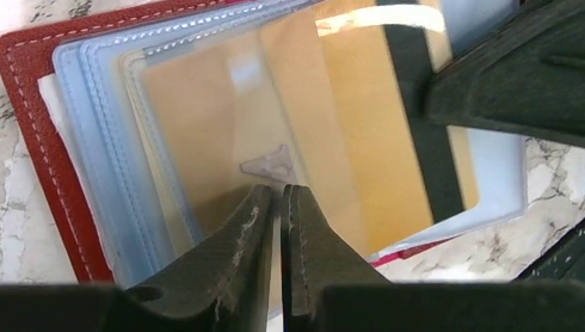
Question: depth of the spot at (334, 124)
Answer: 0.154 m or so.

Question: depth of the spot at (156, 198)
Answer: 0.143 m or so.

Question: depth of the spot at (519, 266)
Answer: 0.226 m or so.

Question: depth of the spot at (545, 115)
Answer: 0.151 m or so.

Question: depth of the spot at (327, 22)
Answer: 0.143 m or so.

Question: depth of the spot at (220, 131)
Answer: 0.143 m or so.

